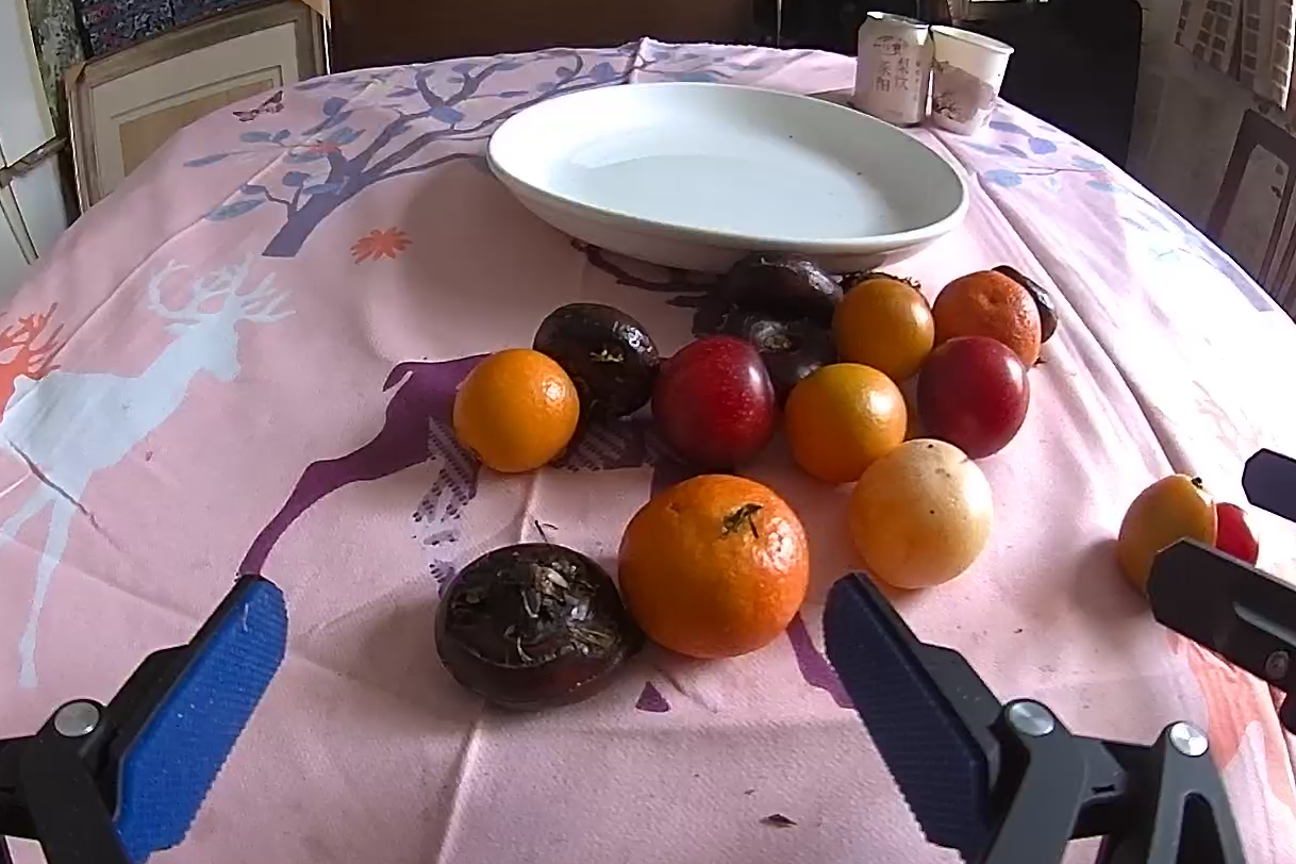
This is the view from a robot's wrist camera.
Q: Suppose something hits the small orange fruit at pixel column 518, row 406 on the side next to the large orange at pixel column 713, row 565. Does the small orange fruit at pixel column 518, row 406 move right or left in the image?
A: Left.
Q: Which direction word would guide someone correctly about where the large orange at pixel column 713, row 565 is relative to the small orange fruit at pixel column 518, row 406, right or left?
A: Right.
